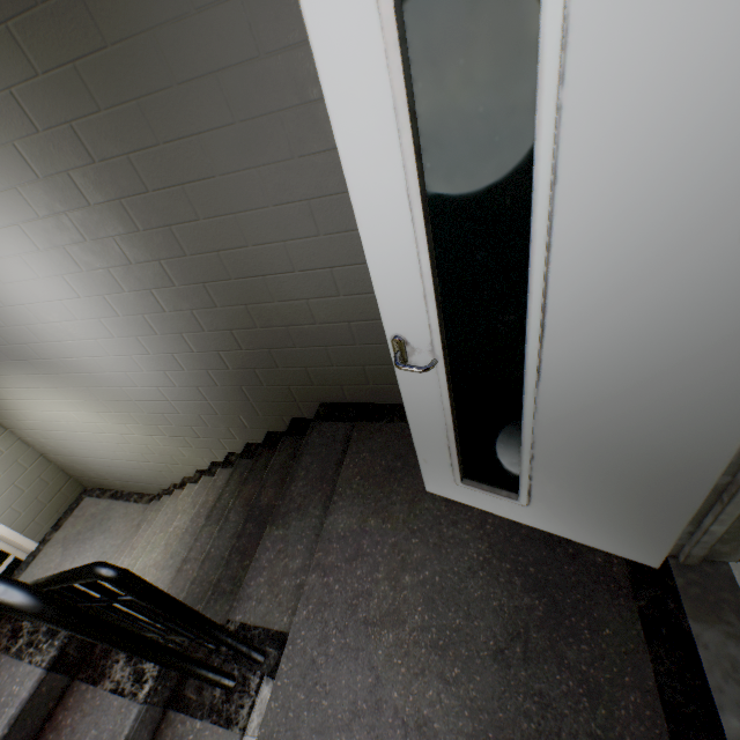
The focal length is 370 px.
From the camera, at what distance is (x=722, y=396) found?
2.88 ft

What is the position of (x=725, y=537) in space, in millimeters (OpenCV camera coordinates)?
(1272, 598, 1324)

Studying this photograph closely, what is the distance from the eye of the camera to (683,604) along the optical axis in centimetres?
137

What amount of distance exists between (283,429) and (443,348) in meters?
2.10

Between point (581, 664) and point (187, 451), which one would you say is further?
point (187, 451)

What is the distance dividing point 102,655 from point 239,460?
177 cm

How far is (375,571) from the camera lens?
1.70 metres

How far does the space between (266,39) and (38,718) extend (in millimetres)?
2434

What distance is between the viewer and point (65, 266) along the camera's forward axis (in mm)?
2275

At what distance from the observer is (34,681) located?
47.3 inches

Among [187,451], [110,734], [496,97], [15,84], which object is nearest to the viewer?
[496,97]

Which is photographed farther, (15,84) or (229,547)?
(229,547)

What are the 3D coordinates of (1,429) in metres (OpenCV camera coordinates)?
(-4.22, 0.68, 4.24)

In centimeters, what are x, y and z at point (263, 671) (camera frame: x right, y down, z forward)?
(-44, 124, 152)

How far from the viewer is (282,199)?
1.68m

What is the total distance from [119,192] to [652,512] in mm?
2657

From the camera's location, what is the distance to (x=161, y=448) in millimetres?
3732

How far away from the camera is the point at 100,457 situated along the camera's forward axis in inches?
168

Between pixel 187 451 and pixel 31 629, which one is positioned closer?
pixel 31 629

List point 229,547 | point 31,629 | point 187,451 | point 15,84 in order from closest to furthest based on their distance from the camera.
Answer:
point 31,629, point 15,84, point 229,547, point 187,451

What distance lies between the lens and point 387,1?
2.19 feet

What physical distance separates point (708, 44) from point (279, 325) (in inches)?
77.9

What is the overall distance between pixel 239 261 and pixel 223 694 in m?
1.86
